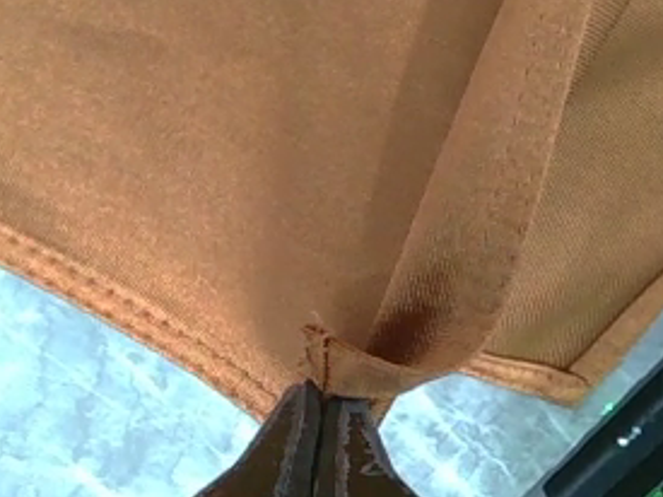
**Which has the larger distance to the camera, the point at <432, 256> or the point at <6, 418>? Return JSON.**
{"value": "point at <6, 418>"}

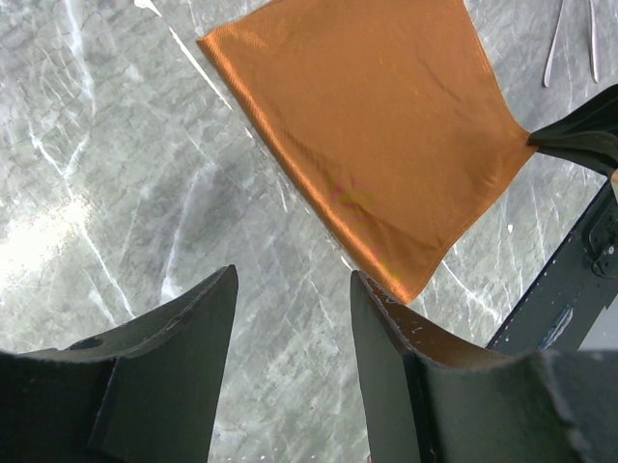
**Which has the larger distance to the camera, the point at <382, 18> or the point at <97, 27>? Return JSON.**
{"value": "point at <382, 18>"}

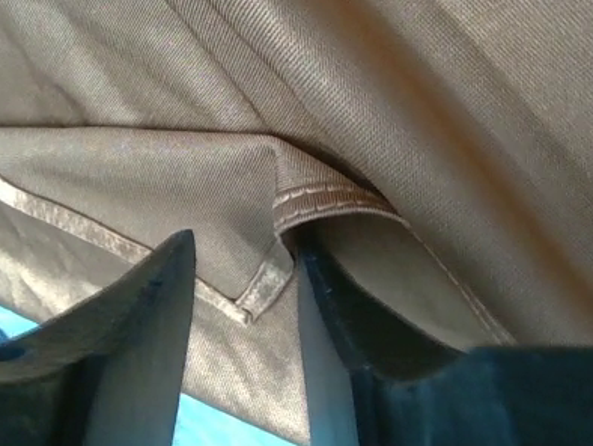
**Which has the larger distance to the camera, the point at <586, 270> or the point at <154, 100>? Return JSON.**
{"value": "point at <154, 100>"}

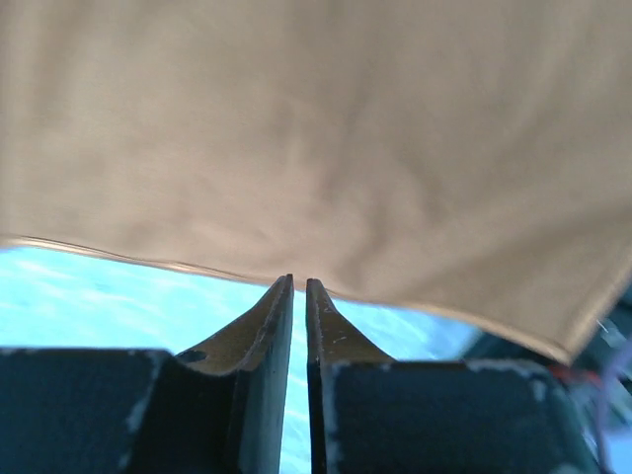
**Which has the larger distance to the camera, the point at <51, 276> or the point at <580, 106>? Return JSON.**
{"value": "point at <51, 276>"}

